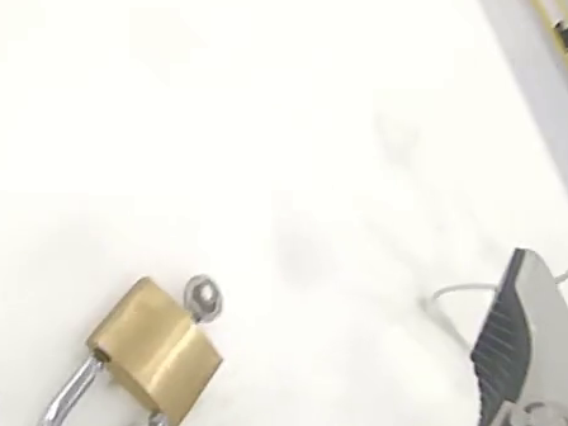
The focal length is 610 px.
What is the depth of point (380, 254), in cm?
34.5
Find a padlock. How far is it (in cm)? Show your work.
Position in the image: (152, 344)
Edge pixels: (86, 344), (178, 424)
Span in the image = sqrt((178 - 86)**2 + (424 - 344)**2) = 122 px
Physical span ~ 4.4 cm
Distance from the camera = focal length * physical span / span in the image = 610 * 4.4 / 122 = 22.0 cm
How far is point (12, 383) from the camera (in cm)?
19.4
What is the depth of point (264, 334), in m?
0.271
